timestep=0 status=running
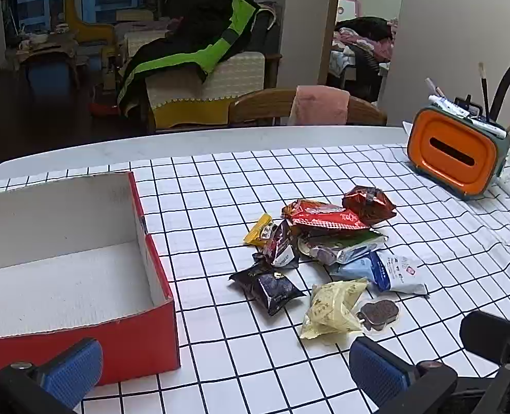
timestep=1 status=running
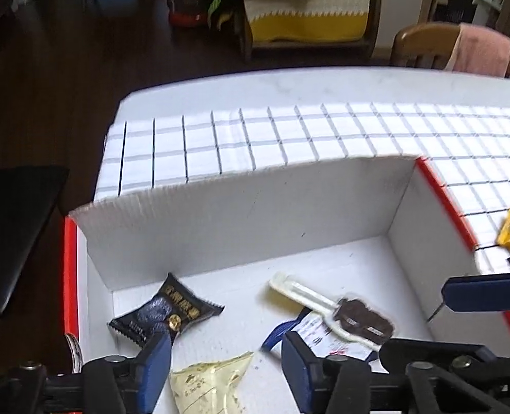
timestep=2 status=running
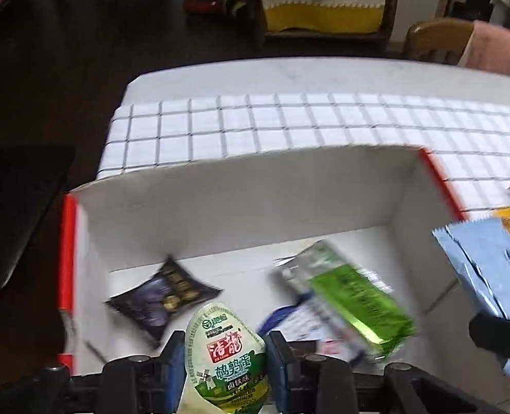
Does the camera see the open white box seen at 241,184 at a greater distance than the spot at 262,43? no
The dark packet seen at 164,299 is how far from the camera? approx. 27.7 centimeters
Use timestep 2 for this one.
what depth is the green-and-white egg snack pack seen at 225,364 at approx. 12.8 centimeters
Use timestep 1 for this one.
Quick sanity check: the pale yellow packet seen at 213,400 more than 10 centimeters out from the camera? yes
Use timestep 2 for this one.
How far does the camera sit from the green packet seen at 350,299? approx. 27.7 centimeters
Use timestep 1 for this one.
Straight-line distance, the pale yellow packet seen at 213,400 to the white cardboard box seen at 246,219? approx. 13.7 centimeters
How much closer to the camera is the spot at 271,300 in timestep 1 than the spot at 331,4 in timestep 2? 138.6 centimeters
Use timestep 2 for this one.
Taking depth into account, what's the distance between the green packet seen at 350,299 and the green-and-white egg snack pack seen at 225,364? approx. 17.0 centimeters
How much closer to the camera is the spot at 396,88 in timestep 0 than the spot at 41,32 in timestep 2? 93.4 centimeters
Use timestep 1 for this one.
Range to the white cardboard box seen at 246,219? approx. 29.9 centimeters
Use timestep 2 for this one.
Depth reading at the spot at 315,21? approx. 181.2 centimeters
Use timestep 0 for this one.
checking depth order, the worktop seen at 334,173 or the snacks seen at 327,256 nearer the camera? the snacks
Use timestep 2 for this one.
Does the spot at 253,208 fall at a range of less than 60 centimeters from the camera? yes
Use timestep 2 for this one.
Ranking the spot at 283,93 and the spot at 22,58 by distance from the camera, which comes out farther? the spot at 22,58
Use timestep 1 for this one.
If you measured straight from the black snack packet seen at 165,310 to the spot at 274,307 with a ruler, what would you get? approx. 9.2 centimeters
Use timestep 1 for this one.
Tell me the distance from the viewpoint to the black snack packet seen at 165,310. approx. 27.7 centimeters
